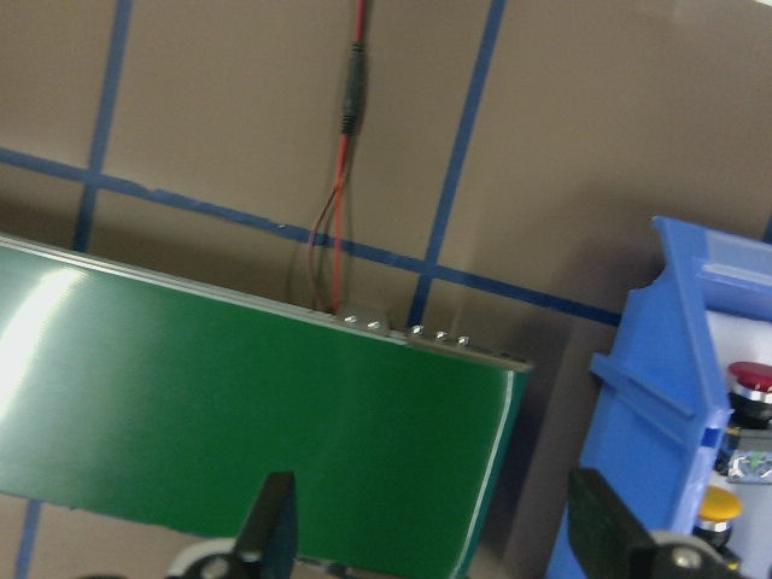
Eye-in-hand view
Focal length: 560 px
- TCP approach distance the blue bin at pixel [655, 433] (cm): 16.3
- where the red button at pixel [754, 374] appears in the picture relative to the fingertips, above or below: above
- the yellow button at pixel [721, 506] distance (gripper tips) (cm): 31.5
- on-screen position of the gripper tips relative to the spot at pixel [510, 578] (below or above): above
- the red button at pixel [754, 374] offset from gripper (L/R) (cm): 22.9 right
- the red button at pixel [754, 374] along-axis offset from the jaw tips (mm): 212
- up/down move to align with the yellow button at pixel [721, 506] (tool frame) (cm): 10.9 down
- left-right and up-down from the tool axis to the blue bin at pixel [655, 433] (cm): 14.2 right, then 4.2 down
